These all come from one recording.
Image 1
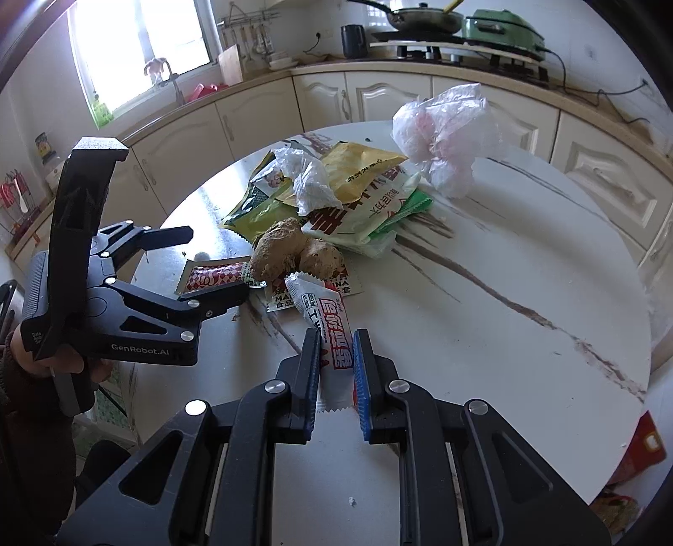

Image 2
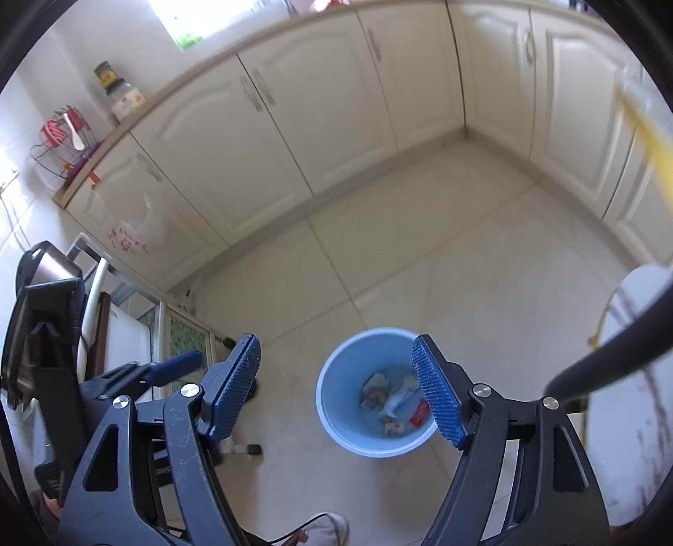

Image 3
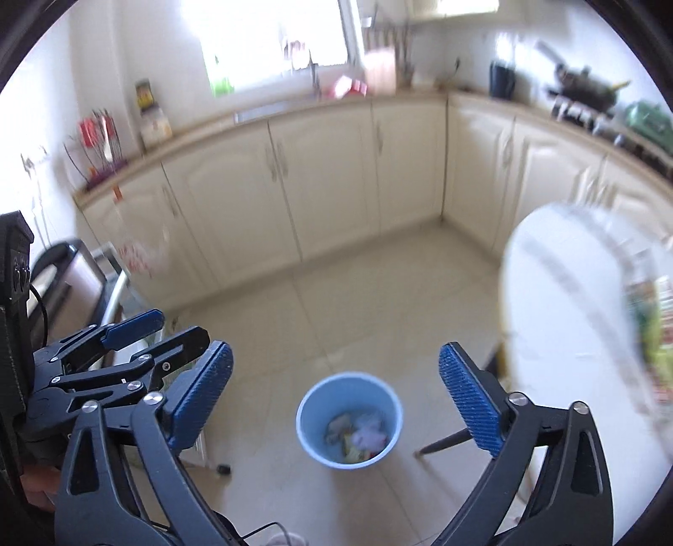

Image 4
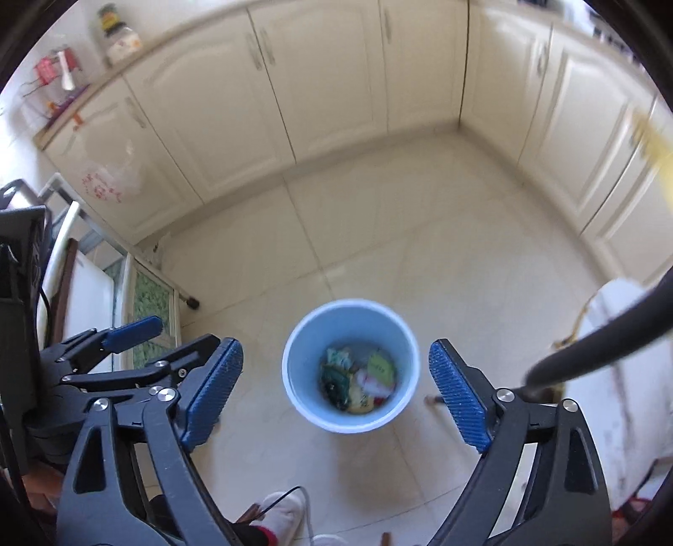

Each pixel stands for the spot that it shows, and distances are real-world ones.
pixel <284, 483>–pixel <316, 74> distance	1298 millimeters.
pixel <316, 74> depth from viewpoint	726 millimeters.
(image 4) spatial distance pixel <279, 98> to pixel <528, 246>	1056 millimeters.
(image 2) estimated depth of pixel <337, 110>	849 millimeters.
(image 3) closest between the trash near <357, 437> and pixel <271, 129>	The trash near <357, 437>.
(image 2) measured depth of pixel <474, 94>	859 millimeters.
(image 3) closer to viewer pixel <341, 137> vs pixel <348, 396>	Pixel <348, 396>.
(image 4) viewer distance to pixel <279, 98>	764 millimeters.
